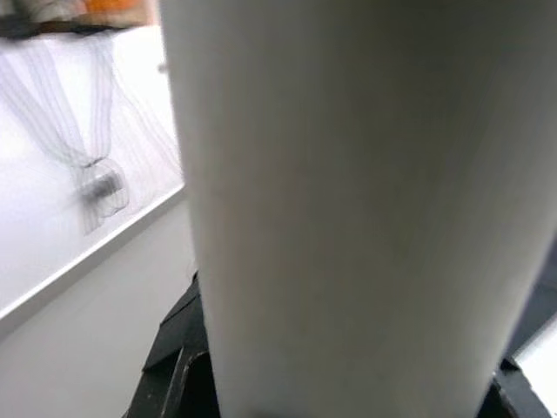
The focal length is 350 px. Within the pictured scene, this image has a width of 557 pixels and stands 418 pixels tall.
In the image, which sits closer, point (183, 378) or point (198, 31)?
point (198, 31)

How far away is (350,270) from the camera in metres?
0.045

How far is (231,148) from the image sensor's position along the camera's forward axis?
1.72 inches

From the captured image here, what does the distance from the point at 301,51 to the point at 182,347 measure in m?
0.056

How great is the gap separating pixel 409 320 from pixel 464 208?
0.018 metres

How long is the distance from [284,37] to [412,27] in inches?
0.51

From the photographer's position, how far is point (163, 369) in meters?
0.064

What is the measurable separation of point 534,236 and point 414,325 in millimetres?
21

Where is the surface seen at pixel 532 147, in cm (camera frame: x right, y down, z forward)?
(3.1, -0.7, 4.1)

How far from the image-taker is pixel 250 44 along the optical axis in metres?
0.038

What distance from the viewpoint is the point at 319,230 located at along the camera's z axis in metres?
0.044

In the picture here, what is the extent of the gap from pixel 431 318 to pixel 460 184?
20mm

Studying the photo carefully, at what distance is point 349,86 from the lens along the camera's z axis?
37 mm

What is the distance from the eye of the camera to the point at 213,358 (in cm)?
6.2

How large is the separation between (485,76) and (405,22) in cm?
1.1

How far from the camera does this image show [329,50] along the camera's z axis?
1.44 inches

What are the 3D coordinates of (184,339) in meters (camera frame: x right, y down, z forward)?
(-0.017, 0.026, 0.068)

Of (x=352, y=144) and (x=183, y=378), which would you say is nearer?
(x=352, y=144)

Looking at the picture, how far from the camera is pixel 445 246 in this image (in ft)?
0.144

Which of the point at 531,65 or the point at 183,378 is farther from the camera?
the point at 183,378

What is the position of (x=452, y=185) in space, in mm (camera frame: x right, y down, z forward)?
(21, -3, 41)
